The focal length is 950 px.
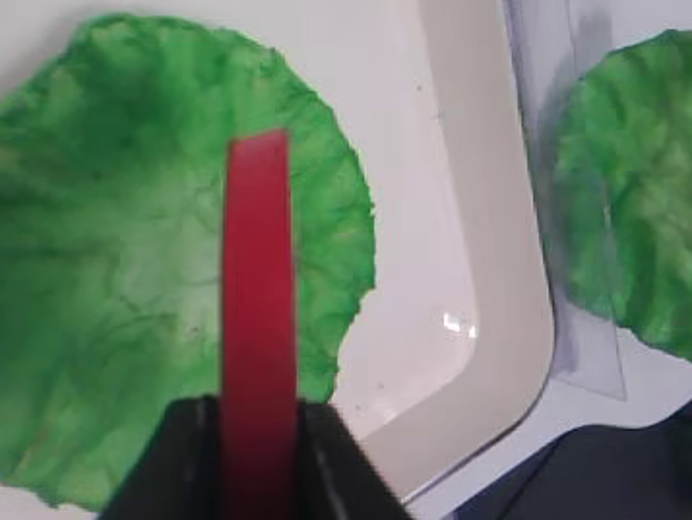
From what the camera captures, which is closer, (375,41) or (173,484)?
(173,484)

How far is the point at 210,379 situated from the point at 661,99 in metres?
0.170

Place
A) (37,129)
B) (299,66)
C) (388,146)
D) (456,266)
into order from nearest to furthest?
(37,129) < (299,66) < (388,146) < (456,266)

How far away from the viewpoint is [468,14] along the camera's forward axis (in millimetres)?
276

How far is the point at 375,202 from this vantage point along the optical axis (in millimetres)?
287

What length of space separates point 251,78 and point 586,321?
158mm

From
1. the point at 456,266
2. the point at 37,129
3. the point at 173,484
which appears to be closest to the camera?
the point at 173,484

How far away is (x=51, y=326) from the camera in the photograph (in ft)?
0.688

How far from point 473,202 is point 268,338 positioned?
8.05 inches

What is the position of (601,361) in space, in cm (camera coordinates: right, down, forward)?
(8.5, 3.4, 33.3)

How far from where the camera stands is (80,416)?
21.8 cm

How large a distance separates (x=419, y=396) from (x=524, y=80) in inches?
4.28

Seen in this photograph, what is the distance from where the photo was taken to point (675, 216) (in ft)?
1.056

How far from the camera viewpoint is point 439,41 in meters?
0.284

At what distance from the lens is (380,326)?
0.298m

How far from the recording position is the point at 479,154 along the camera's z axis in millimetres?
295

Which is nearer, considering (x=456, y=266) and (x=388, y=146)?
(x=388, y=146)

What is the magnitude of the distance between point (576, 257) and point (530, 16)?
0.263 ft

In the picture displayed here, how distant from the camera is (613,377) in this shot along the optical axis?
1.090 ft

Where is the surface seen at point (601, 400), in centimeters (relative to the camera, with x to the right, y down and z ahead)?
(9.4, 5.2, 36.9)

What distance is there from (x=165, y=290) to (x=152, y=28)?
62mm

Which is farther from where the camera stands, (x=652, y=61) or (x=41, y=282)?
(x=652, y=61)

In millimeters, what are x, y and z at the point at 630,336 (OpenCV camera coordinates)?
(107, 29, 376)
